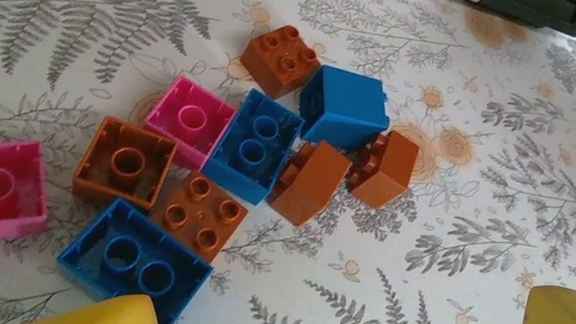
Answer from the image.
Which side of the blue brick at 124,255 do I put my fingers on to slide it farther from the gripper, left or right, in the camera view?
right
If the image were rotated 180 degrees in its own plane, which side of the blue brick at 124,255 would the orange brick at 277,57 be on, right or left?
left
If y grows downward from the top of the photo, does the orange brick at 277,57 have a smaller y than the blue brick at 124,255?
yes
